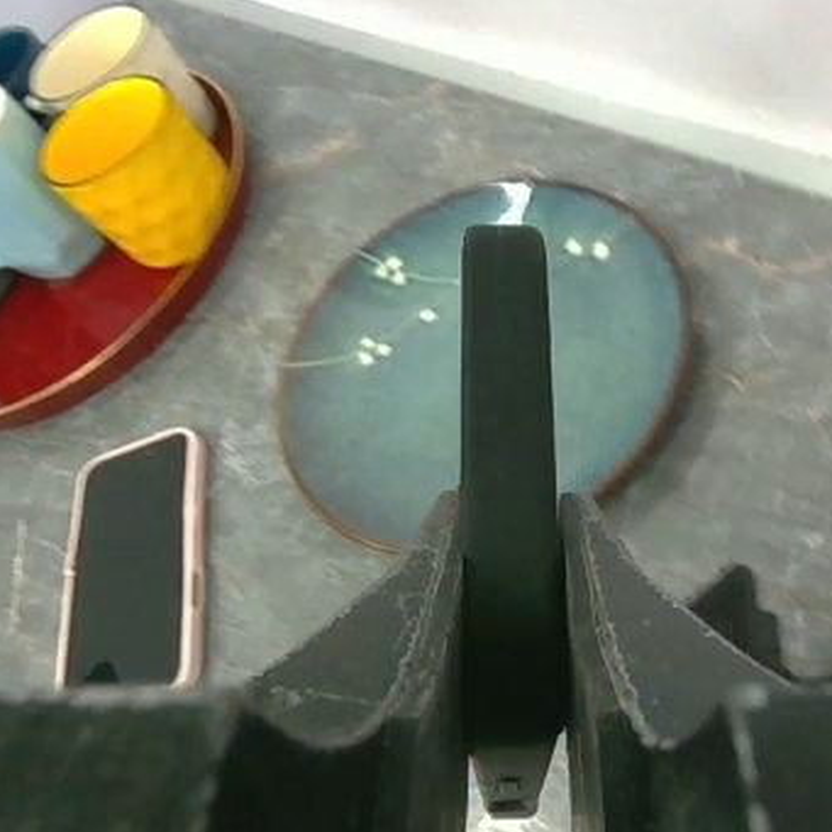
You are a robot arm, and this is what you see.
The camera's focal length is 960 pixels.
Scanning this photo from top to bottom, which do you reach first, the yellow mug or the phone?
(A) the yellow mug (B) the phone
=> A
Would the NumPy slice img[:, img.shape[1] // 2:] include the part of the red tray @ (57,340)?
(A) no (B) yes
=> A
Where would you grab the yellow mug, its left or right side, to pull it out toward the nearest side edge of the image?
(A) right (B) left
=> B
